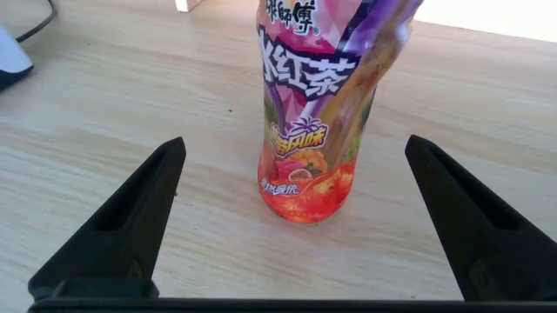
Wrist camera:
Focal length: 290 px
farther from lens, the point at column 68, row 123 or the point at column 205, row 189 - The point at column 68, row 123
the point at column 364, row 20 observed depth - 0.095 metres
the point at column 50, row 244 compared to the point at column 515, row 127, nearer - The point at column 50, row 244
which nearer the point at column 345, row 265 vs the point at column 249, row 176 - The point at column 345, row 265
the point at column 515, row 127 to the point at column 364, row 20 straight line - 0.288 metres
